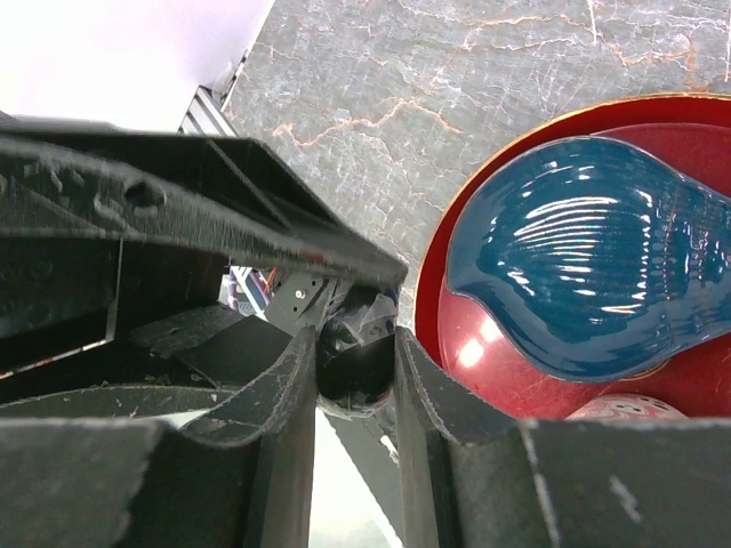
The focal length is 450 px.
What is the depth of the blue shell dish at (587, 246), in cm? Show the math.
Real span ≈ 15.8 cm
Opposite edges: (588, 137), (588, 381)
Span in the image = 381 − 137 = 244 px
Distance = focal length × real span / span in the image = 450 × 15.8 / 244 = 29.1 cm
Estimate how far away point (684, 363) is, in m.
0.277
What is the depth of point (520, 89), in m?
0.358
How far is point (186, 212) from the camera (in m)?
0.119
